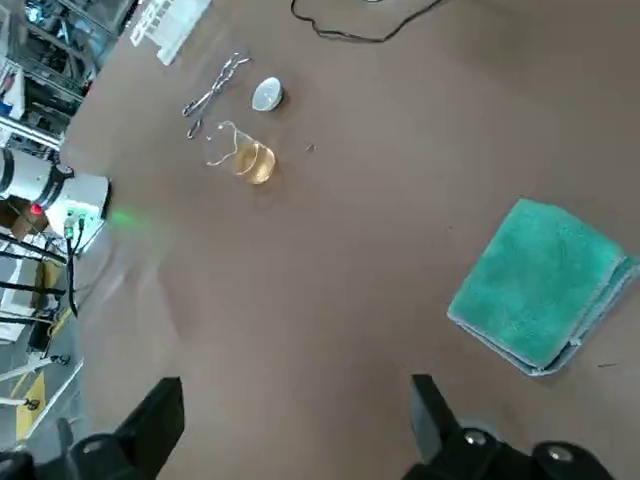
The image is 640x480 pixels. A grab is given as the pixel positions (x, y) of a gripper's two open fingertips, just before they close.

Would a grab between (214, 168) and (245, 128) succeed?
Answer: Yes

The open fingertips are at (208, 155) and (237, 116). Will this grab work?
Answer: No

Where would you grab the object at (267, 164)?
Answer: [[218, 173], [241, 125]]

